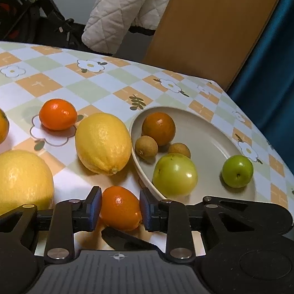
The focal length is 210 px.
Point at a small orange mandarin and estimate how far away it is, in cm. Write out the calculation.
Location: (121, 208)
Endpoints: (119, 230), (124, 187)
Apparent size = sqrt((124 - 119)**2 + (230 - 187)**2) = 43 px
Actual size ~ 3.4 cm
Distance from the camera = focal length * actual size / apparent size = 210 * 3.4 / 43 = 16.6 cm
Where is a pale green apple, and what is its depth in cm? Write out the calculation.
Location: (175, 176)
Endpoints: (152, 175), (197, 173)
Apparent size = sqrt((197 - 152)**2 + (175 - 173)**2) = 45 px
Actual size ~ 4.6 cm
Distance from the camera = focal length * actual size / apparent size = 210 * 4.6 / 45 = 21.5 cm
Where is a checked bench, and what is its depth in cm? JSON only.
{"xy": [57, 85], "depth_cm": 31.1}
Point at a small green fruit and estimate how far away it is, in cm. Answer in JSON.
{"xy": [236, 171], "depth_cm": 24.3}
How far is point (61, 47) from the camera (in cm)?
99.2
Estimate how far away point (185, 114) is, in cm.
32.4
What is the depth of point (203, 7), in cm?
51.1
